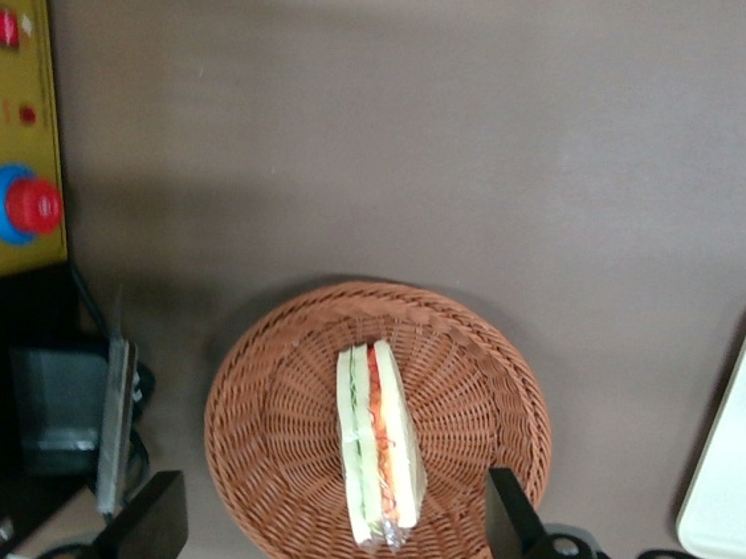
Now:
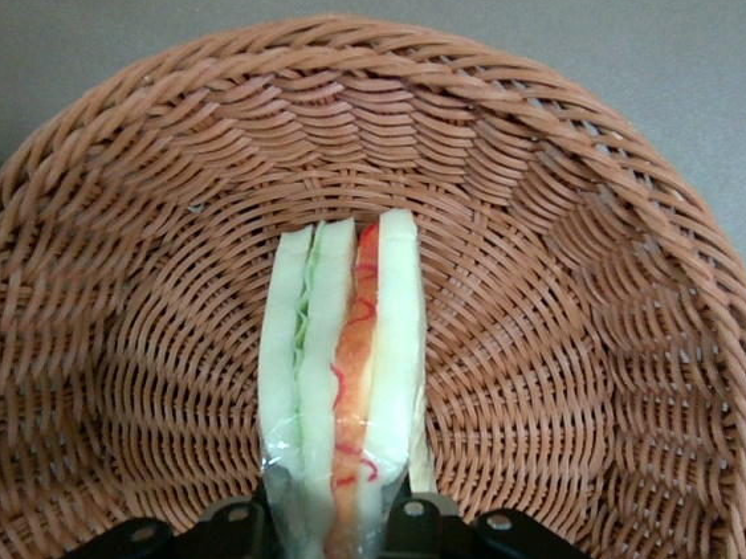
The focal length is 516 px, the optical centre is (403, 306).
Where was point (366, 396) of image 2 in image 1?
[378, 420]
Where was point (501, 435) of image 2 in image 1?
[443, 421]
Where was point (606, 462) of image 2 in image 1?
[496, 425]
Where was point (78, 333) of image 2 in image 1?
[254, 403]
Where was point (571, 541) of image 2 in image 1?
[488, 463]
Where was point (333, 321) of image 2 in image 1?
[366, 392]
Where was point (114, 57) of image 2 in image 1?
[249, 282]
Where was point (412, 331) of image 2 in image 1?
[392, 393]
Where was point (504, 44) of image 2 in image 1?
[417, 252]
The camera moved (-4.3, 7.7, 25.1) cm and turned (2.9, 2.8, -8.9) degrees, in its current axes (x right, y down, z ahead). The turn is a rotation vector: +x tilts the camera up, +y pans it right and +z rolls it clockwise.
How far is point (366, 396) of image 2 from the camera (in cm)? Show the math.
Same point in image 1: (378, 420)
Lens distortion: small
Without the rotation = (378, 420) rotated by (-2.9, -2.8, 8.9) degrees = (333, 441)
Disparity in y = 441 - 396 = 45 px
Pixels from centre = 441 - 306 = 135 px
Depth = (focal length * move down - pixels from centre * move ahead) / disparity = (516 * 7.7 - 135 * 25.1) / 45 = (3973.2 - 3388.5) / 45 = 584.7 / 45 = 13.0 cm
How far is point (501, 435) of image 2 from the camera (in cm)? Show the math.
Same point in image 1: (443, 421)
Lens distortion: small
Without the rotation = (443, 421) rotated by (-2.9, -2.8, 8.9) degrees = (398, 451)
Disparity in x = 398 - 501 = -103 px
Pixels from centre = 398 - 403 = -5 px
Depth = (focal length * move right - pixels from centre * move ahead) / disparity = (516 * (-4.3) - (-5) * 25.1) / (-103) = (-2218.8 - (-125.5)) / (-103) = -2093.3 / (-103) = 20.3 cm
